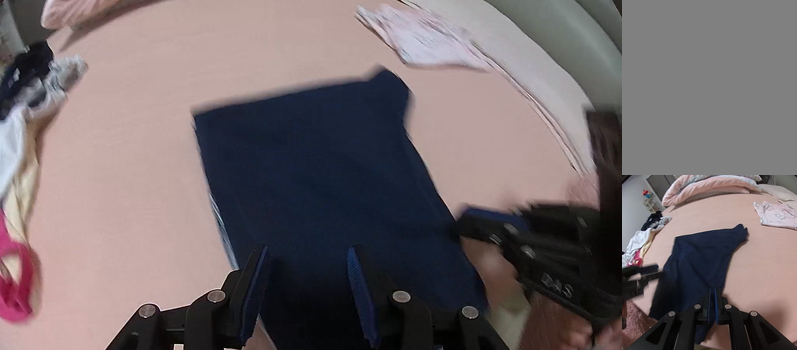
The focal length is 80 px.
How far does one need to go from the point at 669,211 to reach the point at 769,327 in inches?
43.45

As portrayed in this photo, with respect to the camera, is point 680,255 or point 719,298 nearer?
point 719,298

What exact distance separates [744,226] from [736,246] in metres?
0.094

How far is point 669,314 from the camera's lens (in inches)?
2.40

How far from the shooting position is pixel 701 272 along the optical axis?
189 mm

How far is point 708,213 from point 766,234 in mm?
281

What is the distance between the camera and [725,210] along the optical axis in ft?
1.045

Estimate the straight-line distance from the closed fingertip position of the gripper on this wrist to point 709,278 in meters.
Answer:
0.051

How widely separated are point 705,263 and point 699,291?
66 mm

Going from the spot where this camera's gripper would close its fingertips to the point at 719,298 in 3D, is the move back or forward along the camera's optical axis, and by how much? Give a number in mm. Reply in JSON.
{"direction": "back", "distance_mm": 36}

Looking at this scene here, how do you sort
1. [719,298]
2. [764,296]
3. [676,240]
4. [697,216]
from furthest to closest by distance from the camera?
[697,216], [676,240], [764,296], [719,298]

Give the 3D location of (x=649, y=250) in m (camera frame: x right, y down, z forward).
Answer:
(-0.351, -0.080, 0.393)

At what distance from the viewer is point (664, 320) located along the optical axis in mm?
52

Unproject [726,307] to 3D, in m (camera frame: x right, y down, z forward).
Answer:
(0.016, 0.044, 0.072)

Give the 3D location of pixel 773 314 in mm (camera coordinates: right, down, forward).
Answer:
(117, 94, 97)

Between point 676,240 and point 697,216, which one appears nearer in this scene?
point 676,240

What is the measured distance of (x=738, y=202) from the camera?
34.1 cm

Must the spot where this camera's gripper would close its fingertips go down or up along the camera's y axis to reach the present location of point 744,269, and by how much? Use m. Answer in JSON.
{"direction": "up", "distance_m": 0.030}

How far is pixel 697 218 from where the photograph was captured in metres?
0.356

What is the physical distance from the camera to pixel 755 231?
20.5 cm

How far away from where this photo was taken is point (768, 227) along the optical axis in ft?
0.647

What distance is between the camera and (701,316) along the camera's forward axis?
0.066 metres

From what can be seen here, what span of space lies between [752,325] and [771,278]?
0.413 ft

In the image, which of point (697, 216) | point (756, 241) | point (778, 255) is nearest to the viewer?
point (778, 255)

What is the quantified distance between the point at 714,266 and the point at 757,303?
12.0 centimetres

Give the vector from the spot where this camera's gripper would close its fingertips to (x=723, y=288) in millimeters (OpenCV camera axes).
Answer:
(20, 6, 32)
